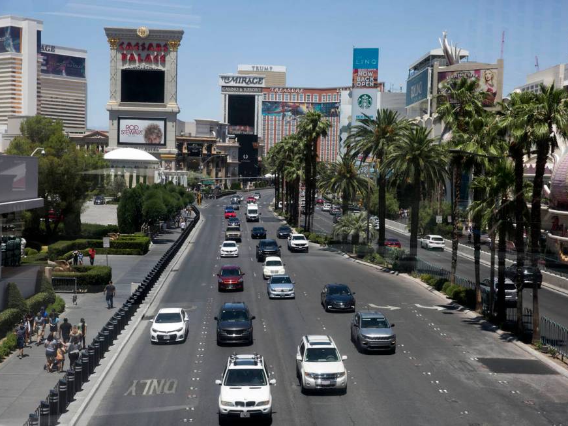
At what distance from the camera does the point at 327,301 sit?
3489 centimetres

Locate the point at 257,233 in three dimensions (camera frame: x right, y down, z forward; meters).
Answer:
(-2.87, 2.30, 73.90)

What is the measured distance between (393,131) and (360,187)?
1807cm

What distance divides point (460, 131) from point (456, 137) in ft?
3.44

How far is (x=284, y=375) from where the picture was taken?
23.5m

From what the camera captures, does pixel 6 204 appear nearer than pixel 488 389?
No

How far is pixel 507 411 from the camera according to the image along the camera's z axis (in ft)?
64.3

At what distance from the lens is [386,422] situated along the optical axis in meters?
18.4

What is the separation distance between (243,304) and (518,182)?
14.2 metres

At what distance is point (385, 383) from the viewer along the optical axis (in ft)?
73.6

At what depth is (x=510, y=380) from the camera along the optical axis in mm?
23259

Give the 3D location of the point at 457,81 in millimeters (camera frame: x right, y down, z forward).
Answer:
(10633, -8033, 41116)

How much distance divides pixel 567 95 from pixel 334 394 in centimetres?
1765

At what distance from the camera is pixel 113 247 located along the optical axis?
59.7 metres

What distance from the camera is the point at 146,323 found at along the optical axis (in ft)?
108

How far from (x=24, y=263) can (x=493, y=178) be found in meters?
26.9

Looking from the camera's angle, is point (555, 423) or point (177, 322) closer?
point (555, 423)

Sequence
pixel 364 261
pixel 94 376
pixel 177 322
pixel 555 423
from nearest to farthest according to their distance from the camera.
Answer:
pixel 555 423
pixel 94 376
pixel 177 322
pixel 364 261

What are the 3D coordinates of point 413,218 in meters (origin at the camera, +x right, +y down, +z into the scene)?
(9.94, 0.45, 51.40)

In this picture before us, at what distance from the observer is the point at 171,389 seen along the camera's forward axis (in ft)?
70.9

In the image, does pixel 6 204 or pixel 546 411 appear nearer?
pixel 546 411

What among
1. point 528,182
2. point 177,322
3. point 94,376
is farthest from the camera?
point 528,182

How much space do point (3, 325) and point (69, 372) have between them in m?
10.0
